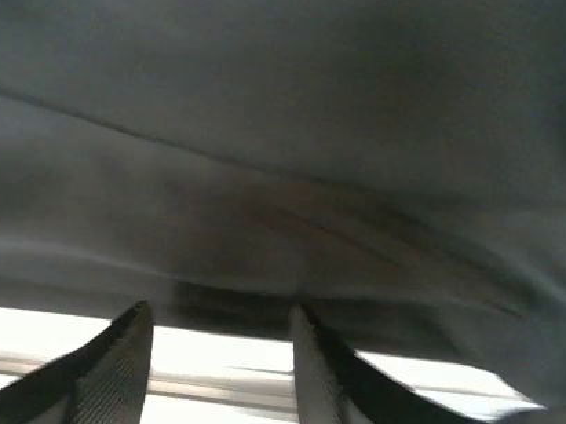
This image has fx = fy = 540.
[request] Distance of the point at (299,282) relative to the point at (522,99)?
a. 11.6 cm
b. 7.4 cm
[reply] b
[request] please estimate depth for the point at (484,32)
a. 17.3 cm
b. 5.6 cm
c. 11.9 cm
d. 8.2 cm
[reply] c
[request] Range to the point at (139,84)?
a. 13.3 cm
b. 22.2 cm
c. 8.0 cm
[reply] a
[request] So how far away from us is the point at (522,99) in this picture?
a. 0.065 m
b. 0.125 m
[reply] b
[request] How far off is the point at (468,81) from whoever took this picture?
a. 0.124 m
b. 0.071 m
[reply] a
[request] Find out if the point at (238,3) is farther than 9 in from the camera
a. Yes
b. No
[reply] b
